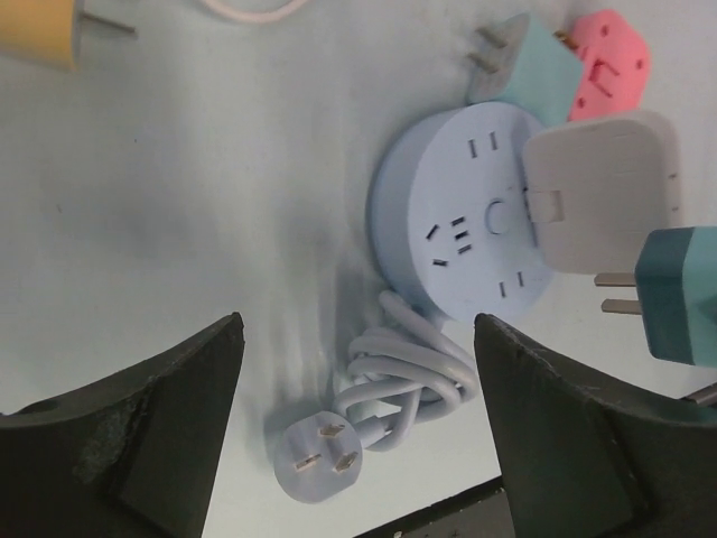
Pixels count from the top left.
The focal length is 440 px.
<question>From the camera's view, which side of the gripper, right or left, is the same side the pink block at (x=613, y=53) is on?
(A) left
(B) right</question>
<answer>(B) right</answer>
<question>Suppose the image is rotated 180 degrees. Which of the button at (x=496, y=213) or the pink block at (x=613, y=53) would end up nearer the top edge?
(A) the pink block
(B) the button</question>
<answer>(B) the button</answer>
<question>If we keep only the pixel columns to the right of the pink block at (x=613, y=53)'s center, is the button at (x=496, y=213)'s center kept?
(A) yes
(B) no</question>
<answer>(B) no</answer>
<question>Relative to the button at (x=496, y=213), is the camera's pointing error a leftward one?
(A) no
(B) yes</question>
<answer>(B) yes</answer>
